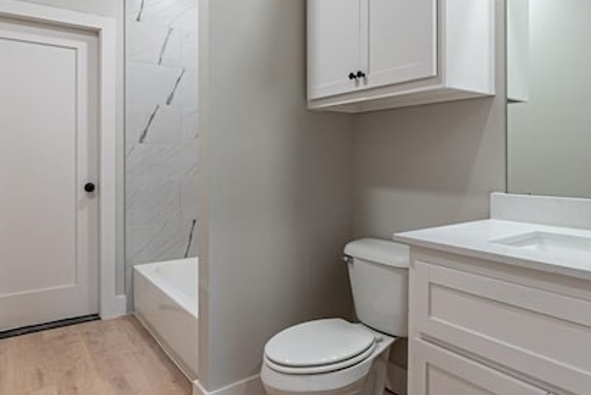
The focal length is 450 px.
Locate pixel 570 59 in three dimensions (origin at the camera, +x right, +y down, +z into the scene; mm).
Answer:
(938, -469, 1438)

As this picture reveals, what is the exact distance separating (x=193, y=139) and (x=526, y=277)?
9.14 feet

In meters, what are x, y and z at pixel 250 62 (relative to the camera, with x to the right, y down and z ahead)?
(-0.19, -0.59, 1.94)

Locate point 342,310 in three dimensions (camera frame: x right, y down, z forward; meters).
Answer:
(0.24, 0.56, 2.32)

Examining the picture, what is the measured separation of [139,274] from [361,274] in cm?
175

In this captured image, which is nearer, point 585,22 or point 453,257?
point 453,257

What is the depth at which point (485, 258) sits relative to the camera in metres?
1.08

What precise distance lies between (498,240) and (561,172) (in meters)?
0.45

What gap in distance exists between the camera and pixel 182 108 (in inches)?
132

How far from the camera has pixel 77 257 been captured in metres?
3.16

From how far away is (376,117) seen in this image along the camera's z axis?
2146mm

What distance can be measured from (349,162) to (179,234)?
1.63 m

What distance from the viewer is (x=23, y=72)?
2.89 m

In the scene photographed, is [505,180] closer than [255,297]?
Yes

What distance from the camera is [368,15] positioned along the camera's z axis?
5.46 feet

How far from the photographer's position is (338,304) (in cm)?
230

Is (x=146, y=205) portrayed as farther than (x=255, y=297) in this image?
Yes

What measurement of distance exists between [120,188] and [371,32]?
217cm

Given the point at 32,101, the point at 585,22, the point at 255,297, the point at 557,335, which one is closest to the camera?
the point at 557,335

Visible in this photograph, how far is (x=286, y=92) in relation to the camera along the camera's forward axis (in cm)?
206

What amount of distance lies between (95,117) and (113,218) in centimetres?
68

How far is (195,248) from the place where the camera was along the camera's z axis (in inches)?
137

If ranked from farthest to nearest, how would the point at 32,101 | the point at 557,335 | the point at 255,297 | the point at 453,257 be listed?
1. the point at 32,101
2. the point at 255,297
3. the point at 453,257
4. the point at 557,335
